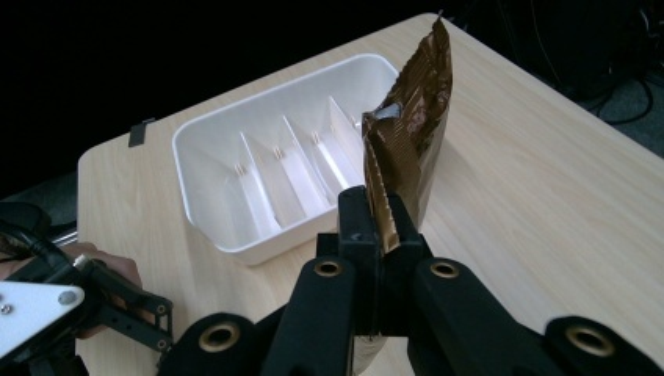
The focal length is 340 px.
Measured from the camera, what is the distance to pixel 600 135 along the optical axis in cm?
37.5

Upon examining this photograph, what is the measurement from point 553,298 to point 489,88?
276mm

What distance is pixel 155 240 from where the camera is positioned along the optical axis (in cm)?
38.1

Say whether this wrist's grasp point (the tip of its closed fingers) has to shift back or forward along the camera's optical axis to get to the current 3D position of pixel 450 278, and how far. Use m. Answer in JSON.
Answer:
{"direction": "back", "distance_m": 0.044}

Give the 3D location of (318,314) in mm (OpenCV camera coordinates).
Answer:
(-2, 22, 59)

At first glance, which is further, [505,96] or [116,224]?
[505,96]

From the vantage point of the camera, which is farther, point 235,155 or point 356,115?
point 356,115

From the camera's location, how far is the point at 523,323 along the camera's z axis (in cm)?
27.7

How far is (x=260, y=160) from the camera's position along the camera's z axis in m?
0.397

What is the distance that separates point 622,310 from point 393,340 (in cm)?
18.4

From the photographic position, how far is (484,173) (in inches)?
14.54

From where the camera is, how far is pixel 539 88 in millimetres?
432

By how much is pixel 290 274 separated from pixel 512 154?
275 millimetres

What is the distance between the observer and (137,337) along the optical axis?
0.730ft

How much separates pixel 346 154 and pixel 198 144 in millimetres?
167

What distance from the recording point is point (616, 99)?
1317 mm

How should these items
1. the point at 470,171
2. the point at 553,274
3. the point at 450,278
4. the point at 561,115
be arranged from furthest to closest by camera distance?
the point at 561,115, the point at 470,171, the point at 553,274, the point at 450,278

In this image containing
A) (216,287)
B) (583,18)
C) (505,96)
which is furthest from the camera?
(583,18)

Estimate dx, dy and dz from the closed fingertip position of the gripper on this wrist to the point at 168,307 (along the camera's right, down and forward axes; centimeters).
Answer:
(-12.1, 7.6, 12.0)

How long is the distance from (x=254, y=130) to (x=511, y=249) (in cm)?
28.9

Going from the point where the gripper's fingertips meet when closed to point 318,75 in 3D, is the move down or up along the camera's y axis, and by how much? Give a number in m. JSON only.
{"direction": "up", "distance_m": 0.127}

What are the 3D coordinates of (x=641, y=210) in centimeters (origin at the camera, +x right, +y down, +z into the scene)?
(29.1, 2.2, 31.8)

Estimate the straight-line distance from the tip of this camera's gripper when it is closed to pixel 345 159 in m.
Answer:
0.297

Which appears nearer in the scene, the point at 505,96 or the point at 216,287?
the point at 216,287

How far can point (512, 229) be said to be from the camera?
1.069ft

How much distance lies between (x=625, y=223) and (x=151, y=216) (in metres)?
0.494

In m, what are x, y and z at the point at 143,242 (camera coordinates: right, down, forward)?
(-0.212, 0.061, 0.382)
